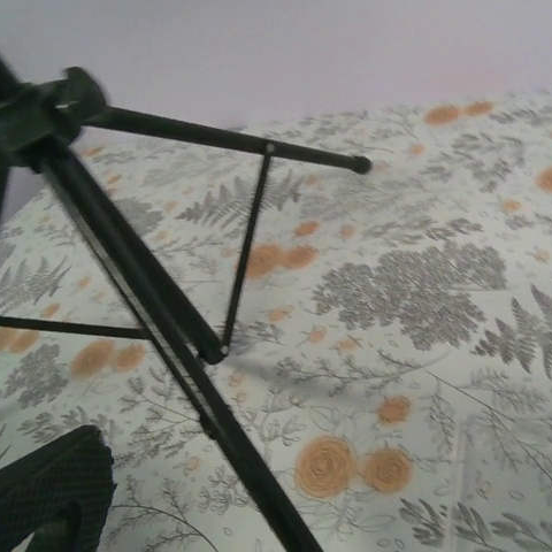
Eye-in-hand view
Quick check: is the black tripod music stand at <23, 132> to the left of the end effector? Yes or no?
yes
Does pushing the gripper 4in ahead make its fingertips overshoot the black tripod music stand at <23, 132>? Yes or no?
no
